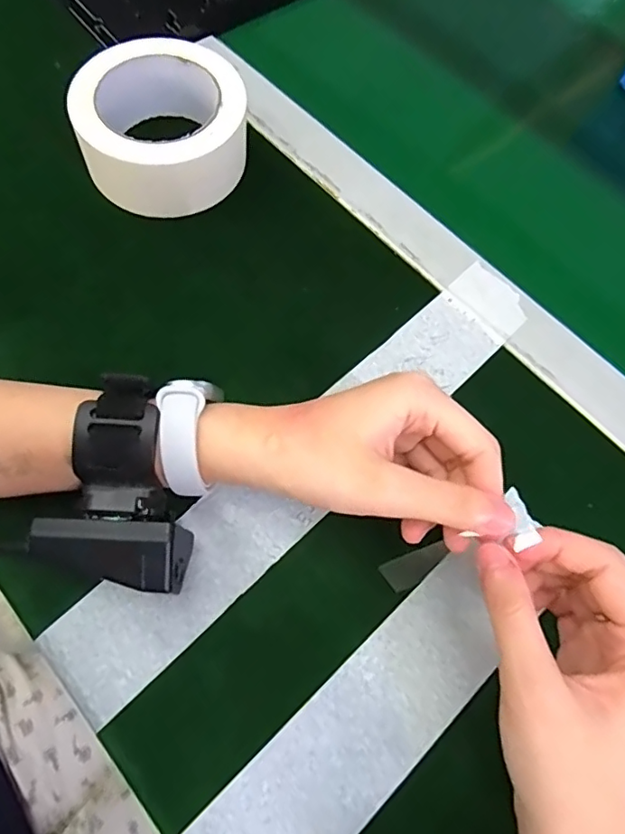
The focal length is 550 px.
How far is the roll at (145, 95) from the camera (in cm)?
38.6
